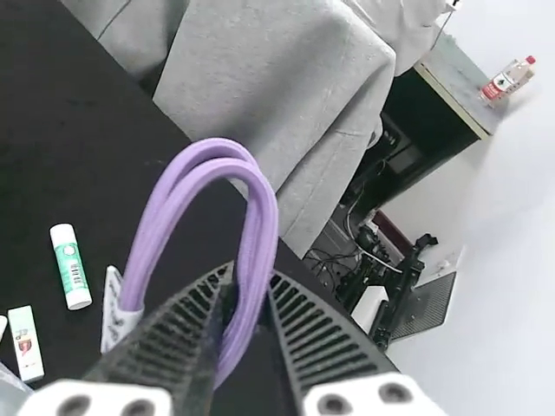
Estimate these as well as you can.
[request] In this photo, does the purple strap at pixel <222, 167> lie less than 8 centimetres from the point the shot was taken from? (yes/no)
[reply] no
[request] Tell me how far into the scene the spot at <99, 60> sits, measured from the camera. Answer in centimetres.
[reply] 51.3 centimetres
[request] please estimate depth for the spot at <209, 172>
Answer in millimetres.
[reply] 107 millimetres
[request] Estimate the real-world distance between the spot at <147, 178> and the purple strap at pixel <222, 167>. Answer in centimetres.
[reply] 37.9 centimetres
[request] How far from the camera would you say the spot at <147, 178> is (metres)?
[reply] 0.459 metres
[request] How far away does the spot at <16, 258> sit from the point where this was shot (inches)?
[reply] 13.8 inches
